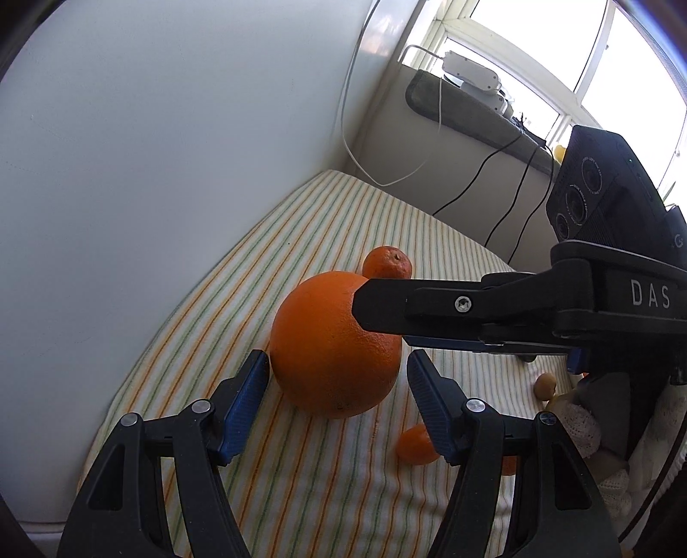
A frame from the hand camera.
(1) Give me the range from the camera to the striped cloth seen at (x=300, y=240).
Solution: 21.3 cm.
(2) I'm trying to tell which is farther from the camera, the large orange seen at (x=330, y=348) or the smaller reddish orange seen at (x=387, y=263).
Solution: The smaller reddish orange.
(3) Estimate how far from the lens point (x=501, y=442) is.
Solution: 5.2 cm.
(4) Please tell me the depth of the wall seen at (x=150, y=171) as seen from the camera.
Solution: 7.3 cm.
